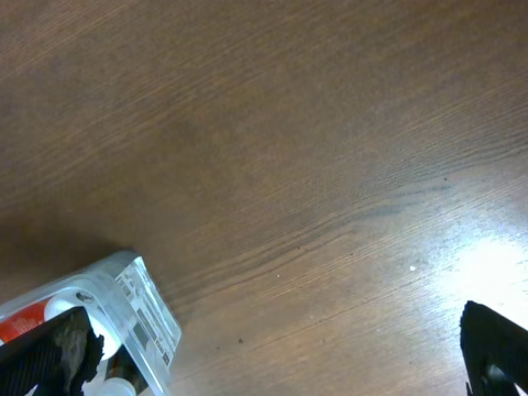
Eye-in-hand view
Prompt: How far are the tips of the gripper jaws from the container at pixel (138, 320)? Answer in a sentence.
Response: The container at pixel (138, 320) is located 23.0 centimetres from the end effector's fingertips.

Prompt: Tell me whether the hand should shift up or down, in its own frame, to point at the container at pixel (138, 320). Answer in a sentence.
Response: In gripper coordinates, the vertical direction toward the container at pixel (138, 320) is down.

